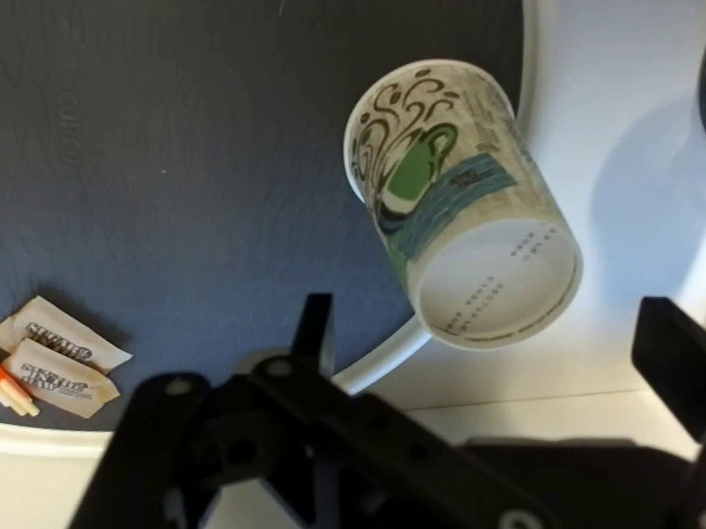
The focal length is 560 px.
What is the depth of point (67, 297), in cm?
30.3
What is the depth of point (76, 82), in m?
0.24
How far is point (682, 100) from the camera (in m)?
0.31
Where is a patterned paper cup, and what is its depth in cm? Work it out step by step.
Pixel: (447, 182)
Opposite edges: (382, 241), (536, 168)
Size in the image = sqrt((536 - 382)^2 + (241 - 168)^2) = 170 px
Real size: about 6.4 cm
Depth = focal length * real size / size in the image = 560 * 6.4 / 170 = 21.1 cm
